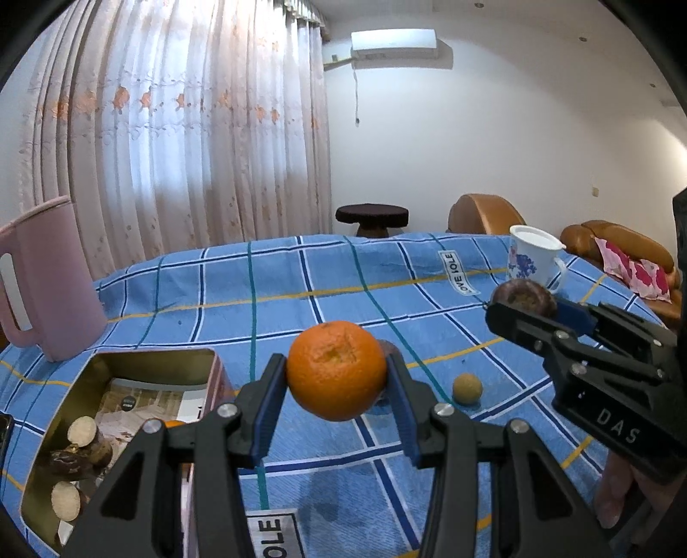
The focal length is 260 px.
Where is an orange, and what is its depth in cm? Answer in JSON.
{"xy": [336, 369], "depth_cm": 10.1}
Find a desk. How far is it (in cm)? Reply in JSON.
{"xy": [344, 275], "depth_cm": 37.5}
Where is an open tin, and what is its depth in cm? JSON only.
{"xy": [150, 356], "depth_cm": 18.5}
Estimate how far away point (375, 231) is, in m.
2.066
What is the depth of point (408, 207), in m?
2.369
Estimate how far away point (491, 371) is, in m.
0.213
